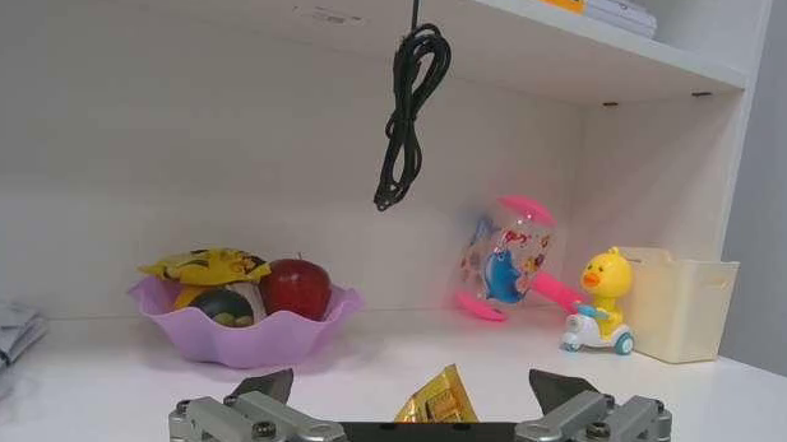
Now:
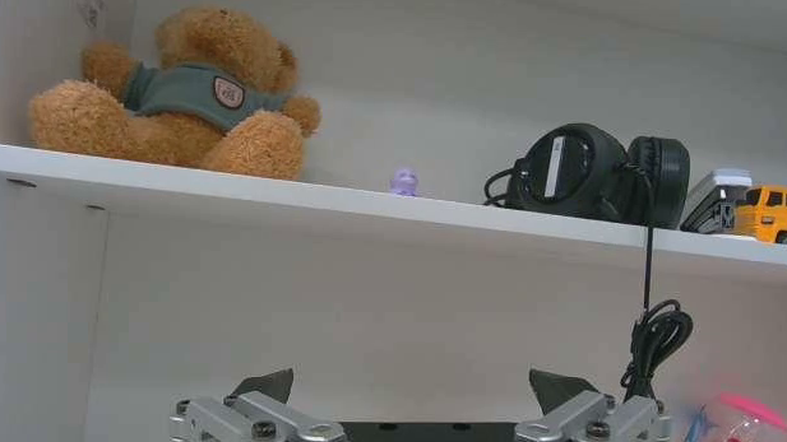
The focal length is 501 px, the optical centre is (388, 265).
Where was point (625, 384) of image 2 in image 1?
[391, 134]
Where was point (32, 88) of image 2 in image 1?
out of view
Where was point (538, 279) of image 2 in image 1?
[333, 71]
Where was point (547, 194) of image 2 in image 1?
out of view
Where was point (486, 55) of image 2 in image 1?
out of view
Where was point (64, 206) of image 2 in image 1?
out of view
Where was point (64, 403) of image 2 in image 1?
out of view
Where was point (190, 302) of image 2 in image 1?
out of view
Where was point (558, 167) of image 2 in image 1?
out of view
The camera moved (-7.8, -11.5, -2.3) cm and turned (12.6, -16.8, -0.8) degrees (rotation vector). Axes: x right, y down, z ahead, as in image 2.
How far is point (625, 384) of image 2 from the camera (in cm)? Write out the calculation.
Match in image 1: (391, 134)
Lens distortion: small
Without the rotation = (391, 134) rotated by (-12.6, 16.8, 0.8) degrees = (542, 246)
Parallax in y = 246 - 384 = -138 px
Pixels from centre = 246 - 265 = -19 px
Depth = (focal length * move down - pixels from centre * move ahead) / parallax = (501 * (-11.5) - (-19) * (-2.3)) / (-138) = (-5761.5 - 43.7) / (-138) = -5805.2 / (-138) = 42.1 cm
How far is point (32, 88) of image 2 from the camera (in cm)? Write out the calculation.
Match in image 1: out of view, so can't triangulate
Estimated depth ~ 38.7 cm
